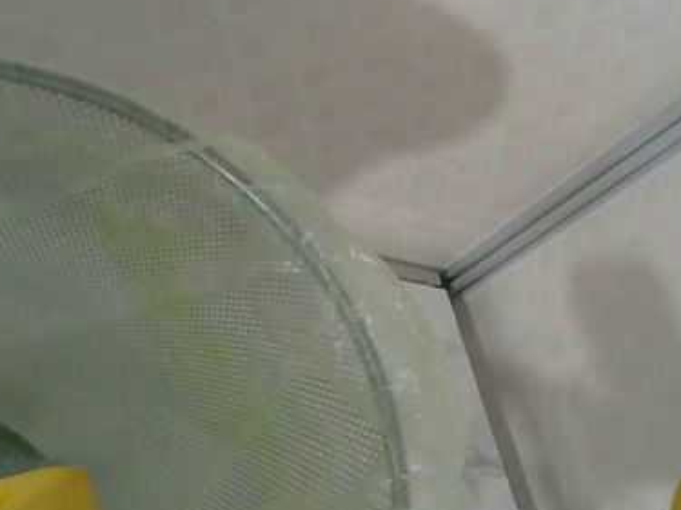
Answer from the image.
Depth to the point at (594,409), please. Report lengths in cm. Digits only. 77.4
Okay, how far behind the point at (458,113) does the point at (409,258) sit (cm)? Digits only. 23.2
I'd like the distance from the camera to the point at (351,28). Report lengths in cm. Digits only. 54.6
